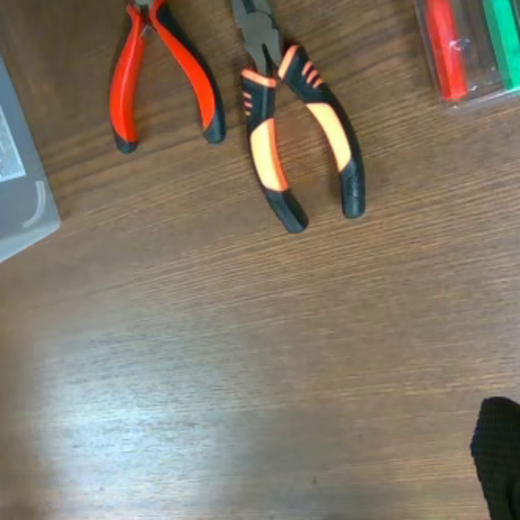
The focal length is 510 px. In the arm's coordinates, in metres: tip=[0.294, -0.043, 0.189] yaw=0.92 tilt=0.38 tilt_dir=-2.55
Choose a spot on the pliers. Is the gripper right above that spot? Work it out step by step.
Pliers: at (149, 7)
Where the gripper would land: (360, 203)
Gap right in the picture ≈ -0.120 m
Gap up in the picture ≈ 0.098 m
Picture right, in the arm's axes = (cos(yaw), sin(yaw)) = (cos(0.92), sin(0.92)) = (0.606, 0.796)
Picture up, in the arm's axes = (-sin(yaw), cos(yaw)) = (-0.796, 0.606)
Move = gap right × picture right + gap up × picture up = -0.120 × (0.606, 0.796) + 0.098 × (-0.796, 0.606) = (-0.151, -0.036) m
New position = tip + move = (0.294, -0.043) + (-0.151, -0.036) = (0.143, -0.079) m
Length of the move = √((-0.151)² + (-0.036)²) = 0.155 m
Lined up (within 0.02 m)? 0.155 ≥ 0.02, so no
